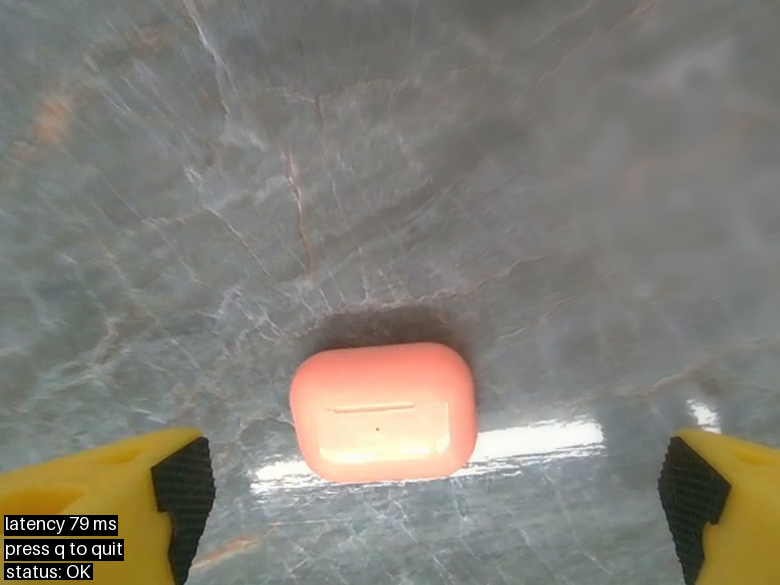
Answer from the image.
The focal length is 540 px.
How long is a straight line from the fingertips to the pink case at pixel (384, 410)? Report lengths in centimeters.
7.5 centimetres.
